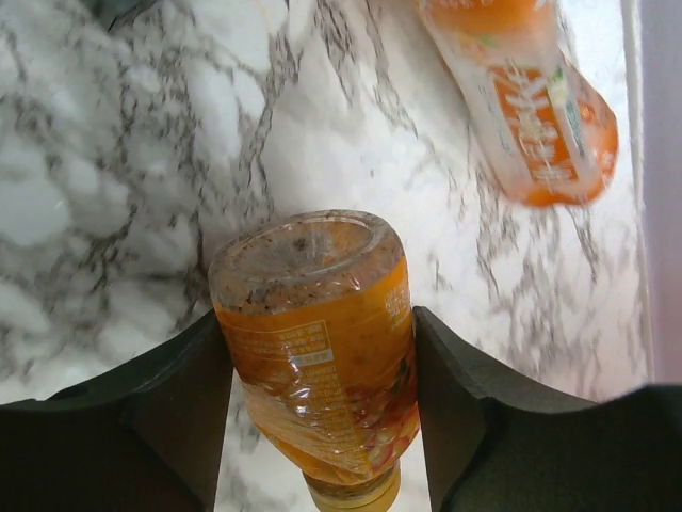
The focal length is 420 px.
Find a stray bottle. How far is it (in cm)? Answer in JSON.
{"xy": [311, 292], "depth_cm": 10.6}
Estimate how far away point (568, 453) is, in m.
0.051
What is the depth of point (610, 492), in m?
0.044
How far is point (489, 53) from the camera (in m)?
0.140
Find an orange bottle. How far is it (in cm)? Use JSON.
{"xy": [546, 127], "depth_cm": 16.5}
